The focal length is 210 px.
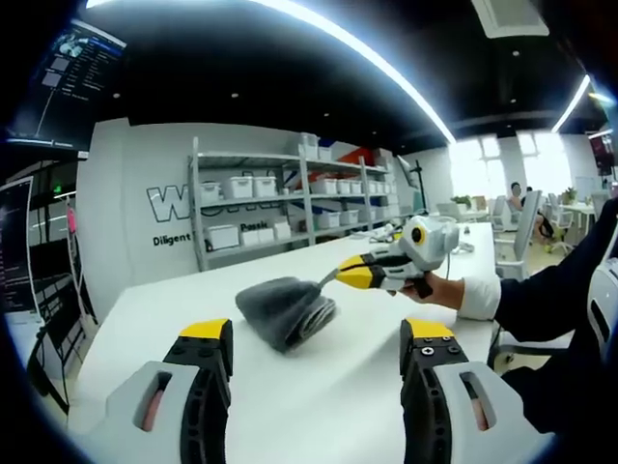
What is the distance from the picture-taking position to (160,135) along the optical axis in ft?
6.60

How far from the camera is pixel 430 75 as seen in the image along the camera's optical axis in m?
2.08

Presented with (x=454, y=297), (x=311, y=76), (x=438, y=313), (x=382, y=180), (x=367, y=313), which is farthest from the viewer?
(x=382, y=180)

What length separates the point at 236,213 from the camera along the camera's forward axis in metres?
2.83

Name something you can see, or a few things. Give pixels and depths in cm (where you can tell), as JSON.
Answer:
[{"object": "grey towel", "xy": [283, 310]}, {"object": "white table", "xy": [174, 310], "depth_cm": 48.8}]

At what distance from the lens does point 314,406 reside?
0.617 feet

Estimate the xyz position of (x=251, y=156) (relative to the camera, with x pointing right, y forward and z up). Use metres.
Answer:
(-0.765, 2.363, 0.932)

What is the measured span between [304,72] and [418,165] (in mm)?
1833

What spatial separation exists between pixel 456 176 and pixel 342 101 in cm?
378.7

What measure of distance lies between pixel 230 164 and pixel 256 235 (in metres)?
1.04

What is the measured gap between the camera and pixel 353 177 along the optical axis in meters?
4.41

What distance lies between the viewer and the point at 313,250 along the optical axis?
4.188 feet

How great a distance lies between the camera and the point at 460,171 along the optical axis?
14.093 ft

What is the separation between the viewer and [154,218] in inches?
79.88

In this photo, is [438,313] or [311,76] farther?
[311,76]

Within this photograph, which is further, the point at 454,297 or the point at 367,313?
the point at 367,313

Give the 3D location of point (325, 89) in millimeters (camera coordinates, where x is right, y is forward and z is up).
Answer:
(193, 2480, 2067)

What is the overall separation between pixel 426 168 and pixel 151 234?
6.40 meters
